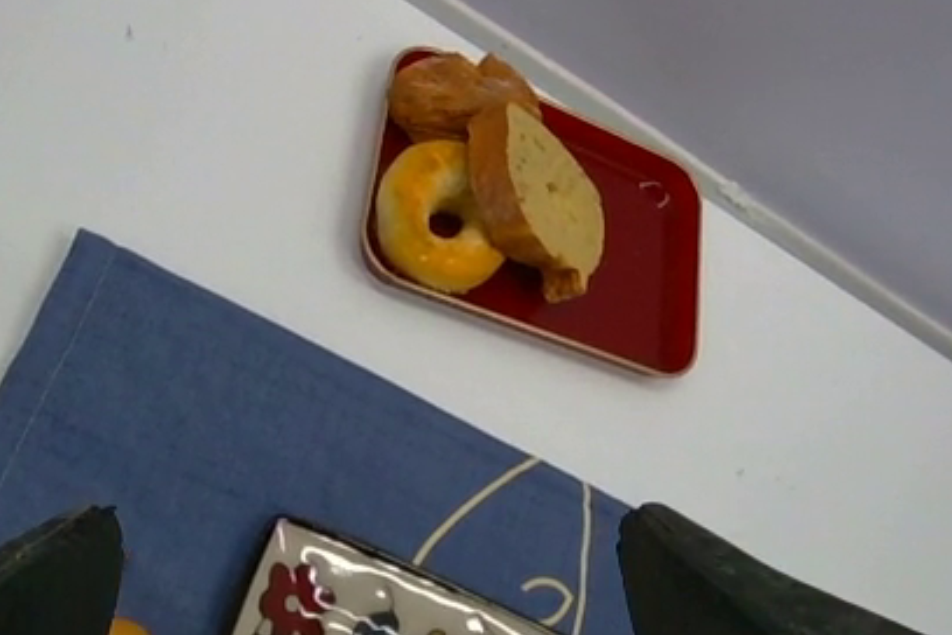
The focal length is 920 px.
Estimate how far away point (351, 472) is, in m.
0.48
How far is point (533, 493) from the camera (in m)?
0.53
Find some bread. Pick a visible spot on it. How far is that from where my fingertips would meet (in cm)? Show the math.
Where the fingertips would meet: pixel (369, 519), depth ≈ 14.9 cm
Bread: pixel (535, 194), depth ≈ 52.1 cm
Ahead = object depth - fingertip depth = 52.1 - 14.9 = 37.2 cm
Right of the fingertips ≈ 8.0 cm
Down from the fingertips ≈ -14.4 cm
Straight-line distance = √(ahead² + right² + down²) = √(37.2² + 8.0² + (-14.4)²) = 40.7 cm
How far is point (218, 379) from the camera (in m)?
0.46
